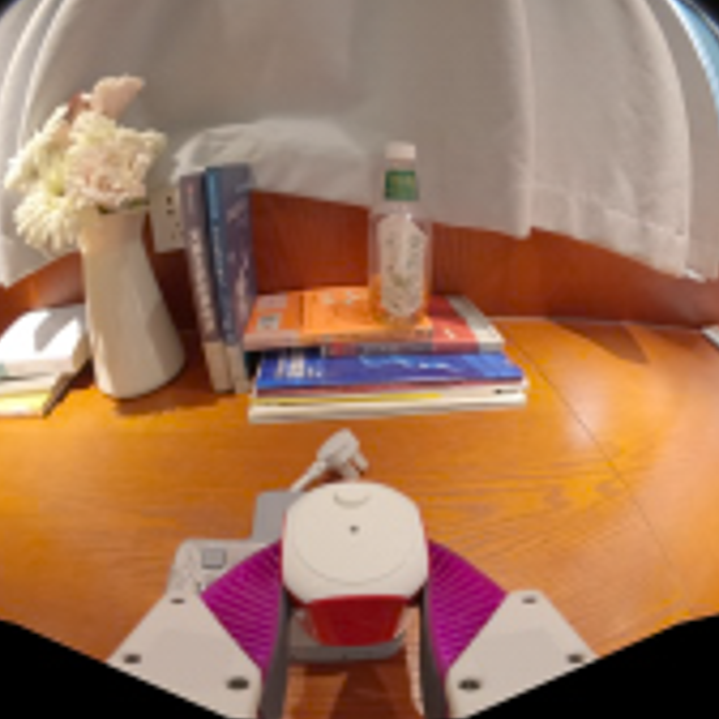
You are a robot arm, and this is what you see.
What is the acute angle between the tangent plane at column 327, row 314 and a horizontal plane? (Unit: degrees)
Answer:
2
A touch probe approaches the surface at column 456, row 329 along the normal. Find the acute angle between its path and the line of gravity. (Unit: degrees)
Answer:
1
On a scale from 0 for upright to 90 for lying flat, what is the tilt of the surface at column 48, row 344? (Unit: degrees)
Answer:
81
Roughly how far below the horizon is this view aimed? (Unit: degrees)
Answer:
30
